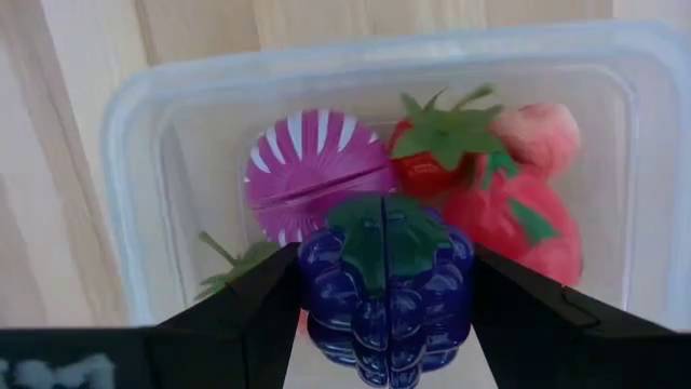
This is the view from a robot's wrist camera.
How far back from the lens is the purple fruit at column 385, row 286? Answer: 7.8 cm.
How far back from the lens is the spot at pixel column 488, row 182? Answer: 11.3 cm.
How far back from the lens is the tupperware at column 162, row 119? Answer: 15.9 cm.
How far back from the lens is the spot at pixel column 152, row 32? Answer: 15.3 cm.
